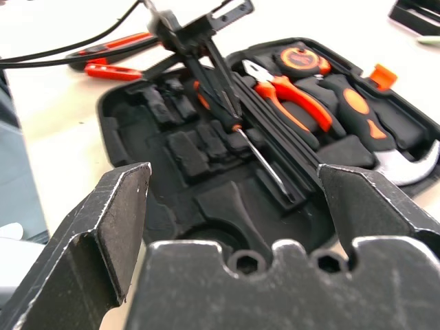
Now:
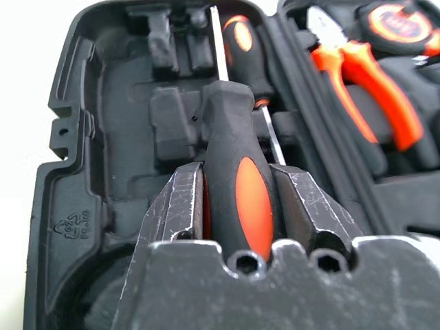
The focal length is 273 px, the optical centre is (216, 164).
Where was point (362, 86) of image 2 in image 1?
[291, 101]
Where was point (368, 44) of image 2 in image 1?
[285, 75]
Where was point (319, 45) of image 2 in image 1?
[258, 82]
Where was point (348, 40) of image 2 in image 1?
[273, 75]
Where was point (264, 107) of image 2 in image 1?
[239, 129]
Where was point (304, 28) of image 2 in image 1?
[245, 74]
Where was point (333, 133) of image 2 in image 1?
[284, 132]
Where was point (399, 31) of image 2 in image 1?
[301, 63]
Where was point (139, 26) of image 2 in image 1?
[136, 99]
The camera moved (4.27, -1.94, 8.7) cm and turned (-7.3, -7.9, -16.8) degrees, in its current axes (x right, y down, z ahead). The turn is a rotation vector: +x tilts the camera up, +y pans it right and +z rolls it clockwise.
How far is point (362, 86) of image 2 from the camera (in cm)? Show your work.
In image 1: (291, 101)
Lens distortion: small
With the camera's turn undone = (291, 101) rotated by (7.3, 7.9, 16.8) degrees = (358, 92)
Shift in y = 92 - 86 = 6 px, too small to triangulate
Depth ≈ 18.2 cm
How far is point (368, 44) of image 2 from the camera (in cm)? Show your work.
In image 1: (285, 75)
Lens distortion: small
With the camera's turn undone = (285, 75) rotated by (7.3, 7.9, 16.8) degrees = (362, 62)
Shift in y = 62 - 44 = 18 px
Pixels from centre = 62 - 164 = -102 px
Depth = (focal length × move down - pixels from centre × move ahead) / shift = (273 × (-1.94) - (-102) × 8.7) / 18 = (-529.62 - (-887.4)) / 18 = 357.78 / 18 = 19.9 cm
